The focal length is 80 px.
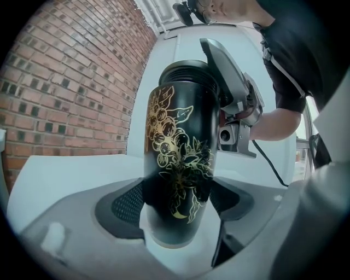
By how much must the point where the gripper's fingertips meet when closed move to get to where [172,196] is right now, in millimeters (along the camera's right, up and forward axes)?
(-12, -9, -31)

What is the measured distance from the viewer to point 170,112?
81 mm

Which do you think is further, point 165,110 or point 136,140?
point 136,140

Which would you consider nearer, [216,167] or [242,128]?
[242,128]

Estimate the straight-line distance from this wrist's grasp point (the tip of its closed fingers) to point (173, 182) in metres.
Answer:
0.034

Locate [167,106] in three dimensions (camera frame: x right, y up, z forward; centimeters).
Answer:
(-0.9, 3.3, 8.2)

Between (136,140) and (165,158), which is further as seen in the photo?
(136,140)

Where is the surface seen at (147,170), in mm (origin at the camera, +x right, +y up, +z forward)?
(-35, -38, 94)

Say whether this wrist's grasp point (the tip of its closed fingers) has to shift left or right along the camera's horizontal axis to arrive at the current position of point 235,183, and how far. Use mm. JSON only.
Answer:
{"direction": "right", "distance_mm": 62}

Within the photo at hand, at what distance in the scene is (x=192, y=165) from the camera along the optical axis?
0.256 ft

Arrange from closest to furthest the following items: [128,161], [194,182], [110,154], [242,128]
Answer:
[194,182] < [242,128] < [128,161] < [110,154]

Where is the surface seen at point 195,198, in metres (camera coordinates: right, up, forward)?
(0.022, -0.067, 0.080)

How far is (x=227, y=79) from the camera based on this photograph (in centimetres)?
6.4

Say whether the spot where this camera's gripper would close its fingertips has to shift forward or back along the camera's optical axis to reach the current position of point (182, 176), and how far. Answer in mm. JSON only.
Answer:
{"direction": "back", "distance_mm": 32}

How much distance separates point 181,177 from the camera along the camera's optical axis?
3.07 inches

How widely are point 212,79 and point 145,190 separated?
0.156 metres

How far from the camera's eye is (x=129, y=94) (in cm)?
64.3

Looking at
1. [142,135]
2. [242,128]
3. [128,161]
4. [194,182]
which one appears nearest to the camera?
[194,182]

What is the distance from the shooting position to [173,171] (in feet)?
0.260

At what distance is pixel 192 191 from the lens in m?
0.078

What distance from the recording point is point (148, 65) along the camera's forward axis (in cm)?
73.4

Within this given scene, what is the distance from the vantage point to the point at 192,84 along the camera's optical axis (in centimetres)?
7.8

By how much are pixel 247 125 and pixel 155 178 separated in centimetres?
14.8

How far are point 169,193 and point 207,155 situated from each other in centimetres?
5.8

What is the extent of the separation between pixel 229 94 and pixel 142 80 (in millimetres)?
938

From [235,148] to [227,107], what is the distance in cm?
6.2

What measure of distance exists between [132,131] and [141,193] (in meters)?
0.695
